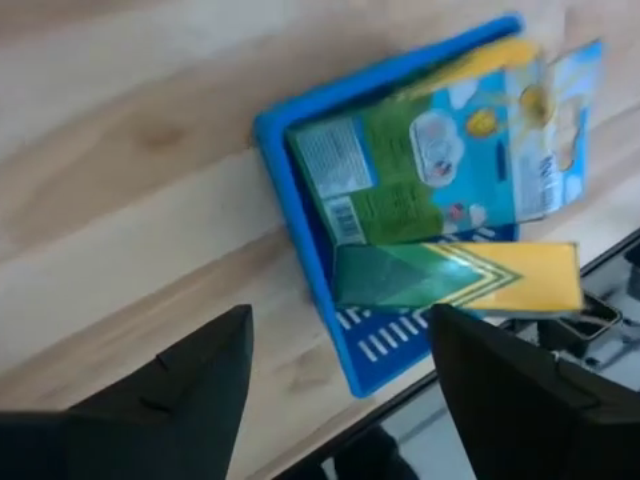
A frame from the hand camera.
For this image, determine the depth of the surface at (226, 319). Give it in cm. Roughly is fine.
9

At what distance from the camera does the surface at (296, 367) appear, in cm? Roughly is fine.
27

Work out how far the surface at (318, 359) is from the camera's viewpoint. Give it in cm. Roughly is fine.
28

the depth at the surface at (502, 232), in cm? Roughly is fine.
22

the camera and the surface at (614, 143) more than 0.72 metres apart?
No.

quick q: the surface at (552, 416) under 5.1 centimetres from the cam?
No.

